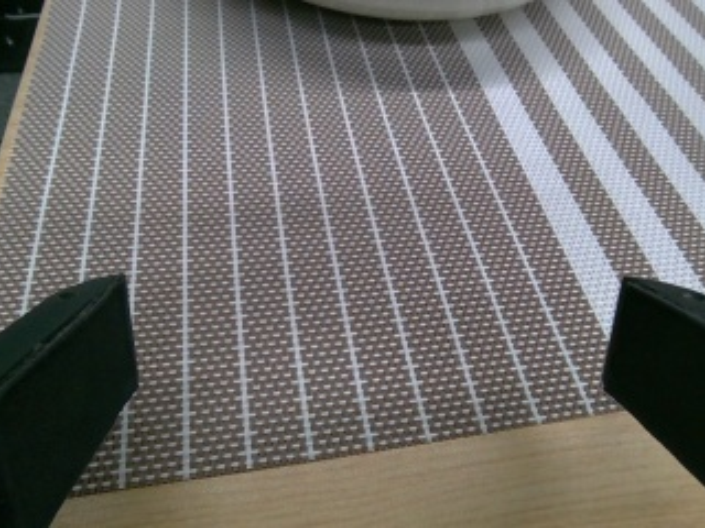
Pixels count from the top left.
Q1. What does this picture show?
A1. It shows a brown woven placemat with white stripes on a light wooden surface, seen between two dark gripper fingers.

Q2. Estimate the real-world distance between the placemat at pixel <322, 254> and point <340, 67>. Tell me briefly.
A2. About 81mm, straight-line.

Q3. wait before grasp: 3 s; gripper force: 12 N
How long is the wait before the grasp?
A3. The wait before the grasp is 3 s.

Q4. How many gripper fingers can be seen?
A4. Two

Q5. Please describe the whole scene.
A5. A brown and white woven mat with thin stripes on the left and wider ones on the right lies on a light wooden surface. The lower edge of a pale, rounded object shows at the top, and a dark gripper finger comes in from each side at the bottom.

